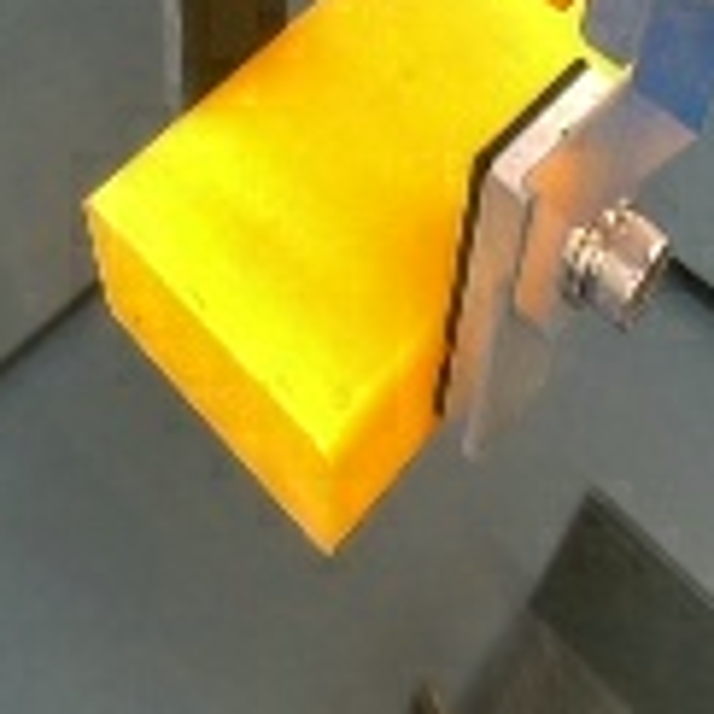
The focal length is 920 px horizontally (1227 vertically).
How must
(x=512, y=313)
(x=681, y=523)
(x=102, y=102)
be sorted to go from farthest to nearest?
(x=102, y=102) → (x=681, y=523) → (x=512, y=313)

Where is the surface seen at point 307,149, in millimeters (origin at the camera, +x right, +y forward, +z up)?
(-8, 148, 25)

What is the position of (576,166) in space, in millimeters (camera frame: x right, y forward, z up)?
(26, 111, 17)

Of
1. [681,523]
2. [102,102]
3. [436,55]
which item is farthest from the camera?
[102,102]

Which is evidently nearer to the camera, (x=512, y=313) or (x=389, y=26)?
(x=512, y=313)

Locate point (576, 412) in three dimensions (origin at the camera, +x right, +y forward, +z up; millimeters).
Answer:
(91, 389, -18)

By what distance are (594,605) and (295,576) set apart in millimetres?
108

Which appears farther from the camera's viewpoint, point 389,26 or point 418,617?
point 418,617

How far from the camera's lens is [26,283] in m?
0.379

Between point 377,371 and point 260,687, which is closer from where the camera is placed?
point 377,371

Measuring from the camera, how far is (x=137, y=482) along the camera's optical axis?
1.179 feet

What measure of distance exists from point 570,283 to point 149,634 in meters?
0.251

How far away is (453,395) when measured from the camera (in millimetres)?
133

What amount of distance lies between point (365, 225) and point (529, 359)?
2.9 centimetres

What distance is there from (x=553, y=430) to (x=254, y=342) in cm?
27.2

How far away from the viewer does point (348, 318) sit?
13.1 centimetres

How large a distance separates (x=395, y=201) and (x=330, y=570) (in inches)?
8.75

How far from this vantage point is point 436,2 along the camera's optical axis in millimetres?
167

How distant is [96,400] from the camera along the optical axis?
0.376 meters

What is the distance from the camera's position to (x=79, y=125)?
0.391 metres

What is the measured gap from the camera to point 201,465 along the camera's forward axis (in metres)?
0.365

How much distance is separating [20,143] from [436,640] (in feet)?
0.742

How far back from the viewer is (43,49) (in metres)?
0.381
